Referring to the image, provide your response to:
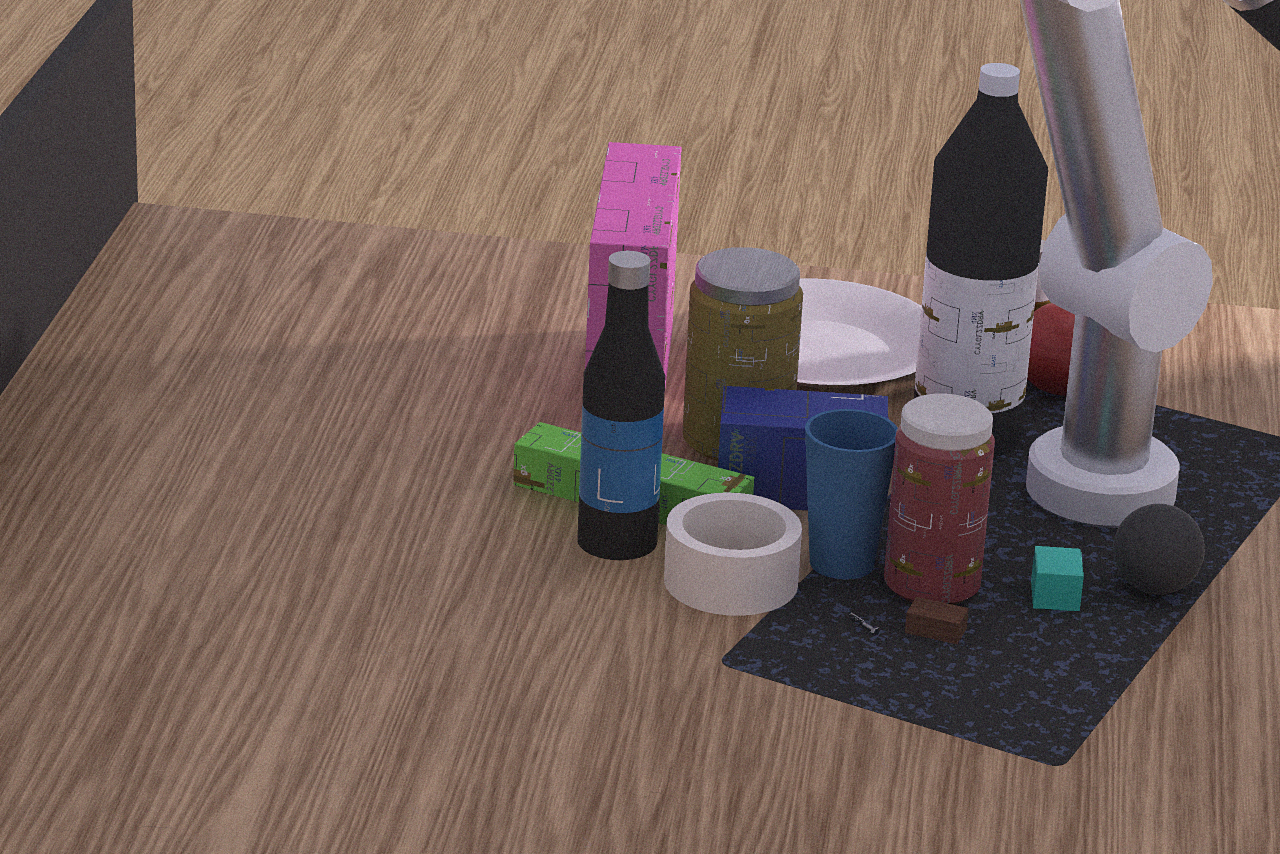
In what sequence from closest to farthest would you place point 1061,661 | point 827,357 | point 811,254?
point 1061,661, point 827,357, point 811,254

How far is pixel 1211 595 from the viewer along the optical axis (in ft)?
8.30

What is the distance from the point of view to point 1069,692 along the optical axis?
239.7 cm

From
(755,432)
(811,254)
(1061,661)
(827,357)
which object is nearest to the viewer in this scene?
(1061,661)

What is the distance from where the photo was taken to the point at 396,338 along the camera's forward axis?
2.86 metres

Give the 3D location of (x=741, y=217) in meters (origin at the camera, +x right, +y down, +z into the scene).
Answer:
(0.156, -0.321, 5.257)

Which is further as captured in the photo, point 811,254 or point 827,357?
point 811,254

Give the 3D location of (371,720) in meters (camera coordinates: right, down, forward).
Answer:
(-0.182, 0.199, 2.327)

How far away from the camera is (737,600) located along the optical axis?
246.8cm

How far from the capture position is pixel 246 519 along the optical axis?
2.57 m

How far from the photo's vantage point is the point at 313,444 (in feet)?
8.81

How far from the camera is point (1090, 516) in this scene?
2.61 meters

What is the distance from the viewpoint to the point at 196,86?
18.534ft

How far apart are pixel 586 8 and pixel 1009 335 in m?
3.48

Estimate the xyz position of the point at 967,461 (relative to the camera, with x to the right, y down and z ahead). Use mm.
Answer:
(233, 25, 2439)

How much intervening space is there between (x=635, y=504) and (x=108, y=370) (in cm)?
51.5

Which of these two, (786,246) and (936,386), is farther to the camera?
(786,246)

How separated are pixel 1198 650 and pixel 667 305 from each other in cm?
52.5

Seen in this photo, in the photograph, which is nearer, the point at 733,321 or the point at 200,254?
the point at 733,321

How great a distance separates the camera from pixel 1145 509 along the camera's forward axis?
2508 millimetres

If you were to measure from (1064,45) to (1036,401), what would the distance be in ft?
1.54

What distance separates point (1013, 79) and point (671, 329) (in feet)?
1.36

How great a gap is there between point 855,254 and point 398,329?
7.671ft
